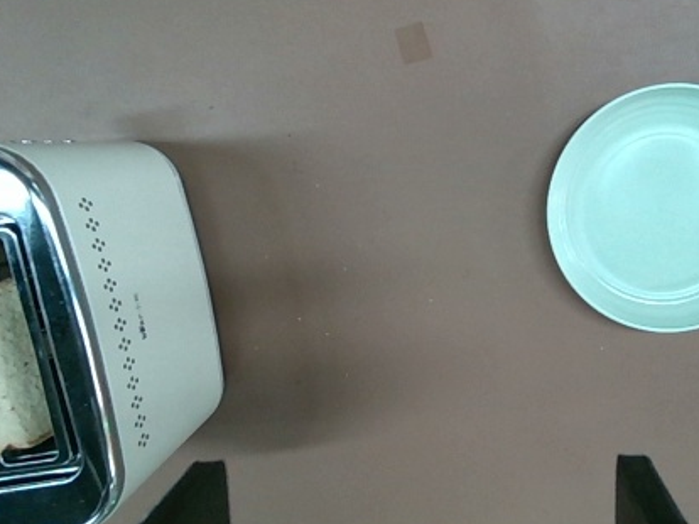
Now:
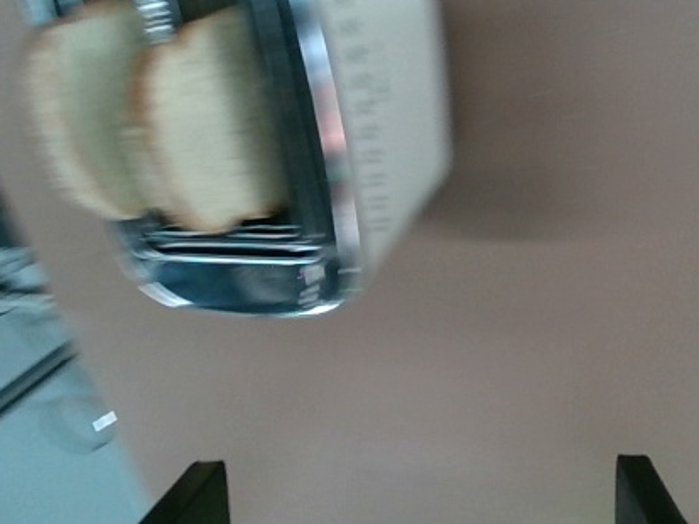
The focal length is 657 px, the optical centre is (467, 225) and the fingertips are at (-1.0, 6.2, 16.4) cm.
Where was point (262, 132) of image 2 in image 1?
[31, 374]
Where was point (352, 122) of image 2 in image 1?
[107, 358]
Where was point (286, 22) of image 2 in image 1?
[52, 288]
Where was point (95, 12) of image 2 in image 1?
out of view
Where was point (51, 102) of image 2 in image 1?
out of view
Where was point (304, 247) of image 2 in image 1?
[69, 469]
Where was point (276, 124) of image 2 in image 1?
[41, 366]
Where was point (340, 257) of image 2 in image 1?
[100, 473]
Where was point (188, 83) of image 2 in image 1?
out of view
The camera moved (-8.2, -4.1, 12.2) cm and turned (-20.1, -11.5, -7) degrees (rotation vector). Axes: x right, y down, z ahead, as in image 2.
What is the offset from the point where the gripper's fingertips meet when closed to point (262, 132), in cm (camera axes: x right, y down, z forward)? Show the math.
Match in image 1: (31, 374)
Lens distortion: too large to triangulate
Depth by eye: about 31.7 cm
Right of the camera = (x - centre x) * depth / focal length = (262 - 467) * 31.7 / 657 = -9.9 cm
Down from the camera = (y - centre y) * depth / focal length = (132 - 225) * 31.7 / 657 = -4.5 cm
From the fingertips = (right, down, depth) - fingertips = (-9.9, -4.5, 31.7) - (-1.0, 6.2, 16.4) = (-8.9, -10.7, 15.3) cm
Between the fingers? no
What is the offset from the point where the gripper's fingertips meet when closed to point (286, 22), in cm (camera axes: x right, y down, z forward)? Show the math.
Match in image 1: (52, 288)
Lens distortion: too large to triangulate
Depth by eye: about 28.2 cm
Right of the camera = (x - centre x) * depth / focal length = (286 - 467) * 28.2 / 657 = -7.8 cm
Down from the camera = (y - centre y) * depth / focal length = (22 - 225) * 28.2 / 657 = -8.7 cm
From the fingertips = (right, down, depth) - fingertips = (-7.8, -8.7, 28.2) - (-1.0, 6.2, 16.4) = (-6.8, -14.9, 11.8) cm
Between the fingers? no
